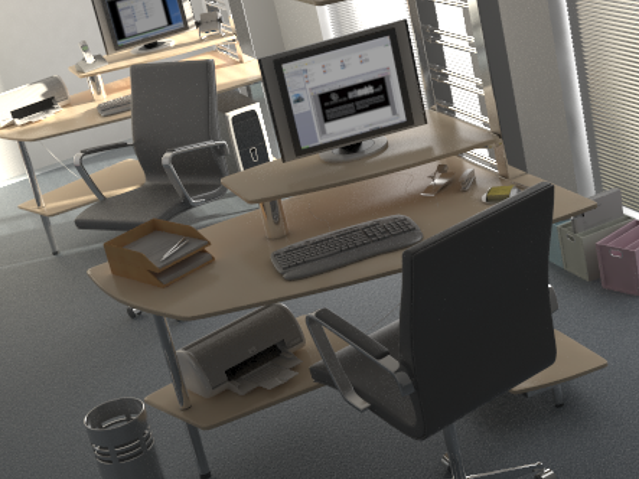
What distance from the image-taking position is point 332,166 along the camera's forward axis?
14.5 ft

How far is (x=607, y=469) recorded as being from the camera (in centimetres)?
399

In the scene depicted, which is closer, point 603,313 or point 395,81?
point 395,81

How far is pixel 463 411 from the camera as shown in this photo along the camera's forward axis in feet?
11.5

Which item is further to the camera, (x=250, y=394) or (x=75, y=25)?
(x=75, y=25)

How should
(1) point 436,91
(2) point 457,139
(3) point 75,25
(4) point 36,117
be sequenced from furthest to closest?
(3) point 75,25 → (4) point 36,117 → (1) point 436,91 → (2) point 457,139

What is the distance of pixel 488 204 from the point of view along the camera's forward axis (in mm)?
4217

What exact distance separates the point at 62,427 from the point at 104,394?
0.26m

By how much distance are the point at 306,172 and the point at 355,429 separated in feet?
3.02

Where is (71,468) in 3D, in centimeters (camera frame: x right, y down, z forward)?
(-92, 85, 469)

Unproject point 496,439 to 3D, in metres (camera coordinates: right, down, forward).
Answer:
(0.58, 0.66, 4.28)

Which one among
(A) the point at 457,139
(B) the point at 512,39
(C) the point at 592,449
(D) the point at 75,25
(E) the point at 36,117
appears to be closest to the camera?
(C) the point at 592,449

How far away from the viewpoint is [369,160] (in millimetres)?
4384

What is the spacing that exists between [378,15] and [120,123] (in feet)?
7.05

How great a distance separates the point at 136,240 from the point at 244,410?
0.71m

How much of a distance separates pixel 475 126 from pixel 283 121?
2.26 ft

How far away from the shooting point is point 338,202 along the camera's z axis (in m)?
4.54

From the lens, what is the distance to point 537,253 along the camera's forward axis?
3.48 meters

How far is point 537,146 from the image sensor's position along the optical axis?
236 inches

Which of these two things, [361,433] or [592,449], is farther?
[361,433]

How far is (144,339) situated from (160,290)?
5.00ft

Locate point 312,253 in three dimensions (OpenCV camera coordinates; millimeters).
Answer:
(-25, 44, 4105)

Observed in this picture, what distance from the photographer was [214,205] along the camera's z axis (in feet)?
23.2
